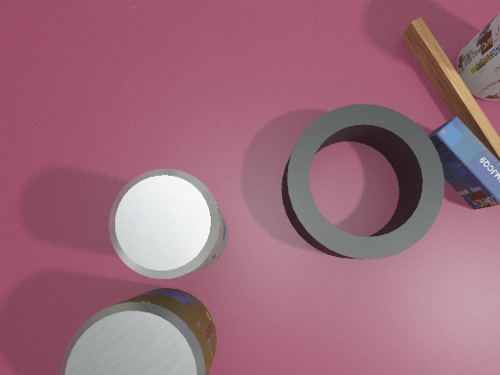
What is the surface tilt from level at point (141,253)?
0 degrees
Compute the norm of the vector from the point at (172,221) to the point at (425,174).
18.2 cm
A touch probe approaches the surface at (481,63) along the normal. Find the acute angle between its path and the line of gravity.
90 degrees
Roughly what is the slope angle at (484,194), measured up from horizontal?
89 degrees
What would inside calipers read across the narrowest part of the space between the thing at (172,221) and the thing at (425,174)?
4.6 cm
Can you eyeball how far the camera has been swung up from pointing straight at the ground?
8 degrees
